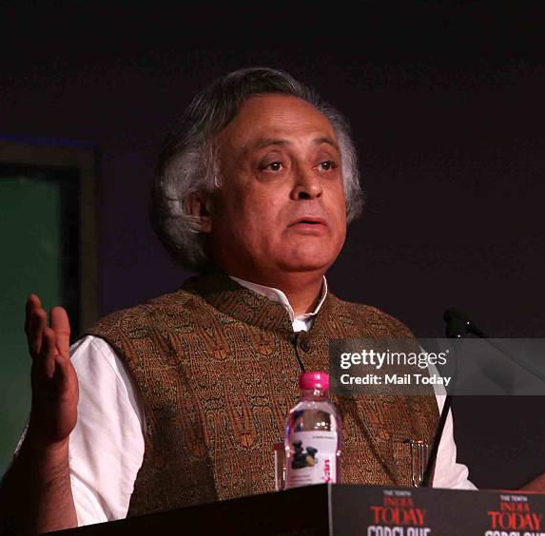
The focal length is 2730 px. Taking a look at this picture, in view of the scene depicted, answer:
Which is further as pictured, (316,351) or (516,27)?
(516,27)

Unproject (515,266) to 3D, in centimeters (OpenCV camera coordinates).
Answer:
(62, 0, 692)

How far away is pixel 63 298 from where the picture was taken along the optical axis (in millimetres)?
6442

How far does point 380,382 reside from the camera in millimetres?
5175

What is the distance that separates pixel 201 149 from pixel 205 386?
676 mm

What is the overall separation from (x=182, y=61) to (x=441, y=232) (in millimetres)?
800

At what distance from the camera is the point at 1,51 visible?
6506 mm

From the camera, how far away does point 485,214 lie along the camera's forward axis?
276 inches

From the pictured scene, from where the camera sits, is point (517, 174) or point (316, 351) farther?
point (517, 174)

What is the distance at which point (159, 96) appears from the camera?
6.77 metres

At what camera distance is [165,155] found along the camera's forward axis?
5372 millimetres

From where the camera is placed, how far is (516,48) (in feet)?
23.5

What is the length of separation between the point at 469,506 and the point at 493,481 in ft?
11.5

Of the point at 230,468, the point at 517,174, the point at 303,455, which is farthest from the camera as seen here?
the point at 517,174

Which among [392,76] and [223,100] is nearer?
[223,100]

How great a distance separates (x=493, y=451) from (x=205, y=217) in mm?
1639

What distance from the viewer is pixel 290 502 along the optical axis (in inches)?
122

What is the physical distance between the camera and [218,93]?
5305mm

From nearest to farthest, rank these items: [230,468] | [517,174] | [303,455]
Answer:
[303,455] < [230,468] < [517,174]

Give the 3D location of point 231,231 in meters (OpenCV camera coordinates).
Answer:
(-0.08, -0.07, 5.15)

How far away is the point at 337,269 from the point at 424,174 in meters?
0.36

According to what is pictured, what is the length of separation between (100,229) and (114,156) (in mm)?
193

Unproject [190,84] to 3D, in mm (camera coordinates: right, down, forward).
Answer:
(-204, -460, 6817)
